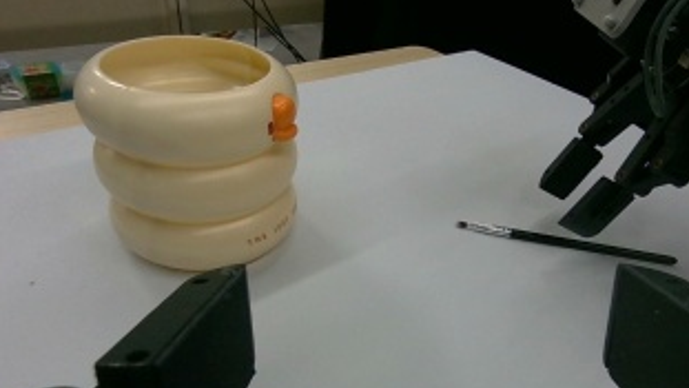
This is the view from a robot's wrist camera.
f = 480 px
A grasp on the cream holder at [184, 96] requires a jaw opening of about 9cm.
